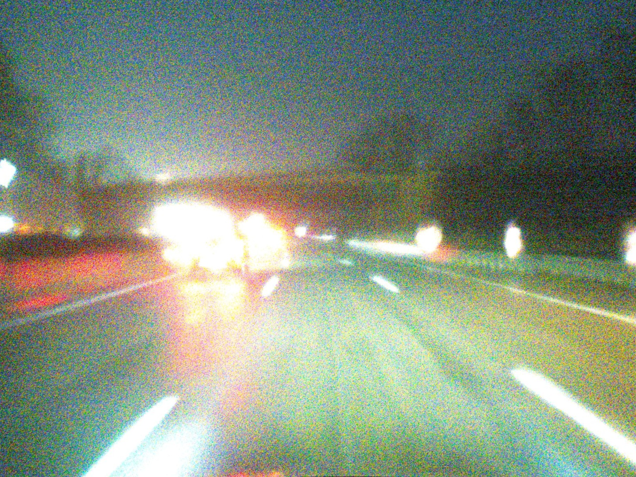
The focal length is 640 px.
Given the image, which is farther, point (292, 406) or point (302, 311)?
point (302, 311)

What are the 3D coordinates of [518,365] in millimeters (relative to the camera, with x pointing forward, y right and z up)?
(7529, 2381, -1437)

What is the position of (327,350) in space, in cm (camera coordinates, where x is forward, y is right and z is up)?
(872, 14, -145)

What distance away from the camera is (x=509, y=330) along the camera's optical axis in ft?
34.9

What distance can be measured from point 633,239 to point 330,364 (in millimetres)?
14838

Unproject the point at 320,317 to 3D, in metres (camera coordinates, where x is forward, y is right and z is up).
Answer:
(12.50, 0.05, -1.46)

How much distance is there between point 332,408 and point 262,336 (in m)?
4.32

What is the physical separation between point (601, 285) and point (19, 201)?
33859mm

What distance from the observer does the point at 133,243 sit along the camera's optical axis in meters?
28.8

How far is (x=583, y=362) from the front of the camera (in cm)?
808

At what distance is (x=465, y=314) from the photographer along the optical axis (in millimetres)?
12830

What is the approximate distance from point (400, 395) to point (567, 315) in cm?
811

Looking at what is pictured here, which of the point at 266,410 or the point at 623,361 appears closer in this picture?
the point at 266,410

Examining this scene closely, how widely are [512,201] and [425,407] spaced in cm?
2496

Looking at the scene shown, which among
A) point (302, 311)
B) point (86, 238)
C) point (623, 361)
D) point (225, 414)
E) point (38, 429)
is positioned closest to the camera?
point (38, 429)

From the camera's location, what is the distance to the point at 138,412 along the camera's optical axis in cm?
562

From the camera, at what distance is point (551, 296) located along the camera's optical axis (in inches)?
657

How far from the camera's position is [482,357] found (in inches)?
319

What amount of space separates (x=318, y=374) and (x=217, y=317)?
208 inches

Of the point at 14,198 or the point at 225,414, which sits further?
the point at 14,198

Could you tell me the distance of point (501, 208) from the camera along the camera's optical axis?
2934cm

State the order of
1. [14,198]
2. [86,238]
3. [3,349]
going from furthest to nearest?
1. [14,198]
2. [86,238]
3. [3,349]

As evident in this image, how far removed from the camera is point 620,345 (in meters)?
9.07
